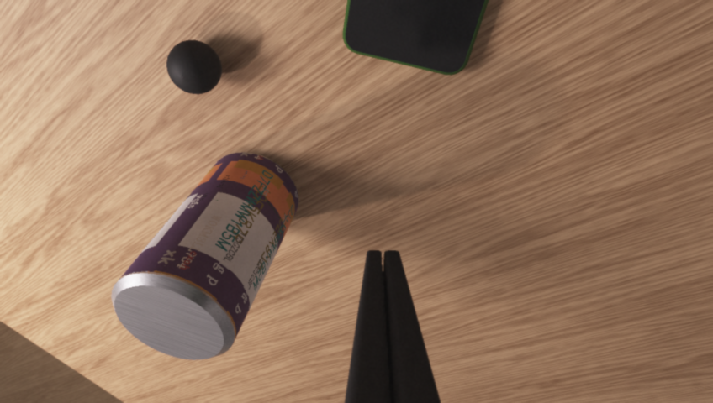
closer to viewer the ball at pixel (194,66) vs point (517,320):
The ball at pixel (194,66).
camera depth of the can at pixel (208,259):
221 millimetres.
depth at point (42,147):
334 millimetres.
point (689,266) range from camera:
290 millimetres.
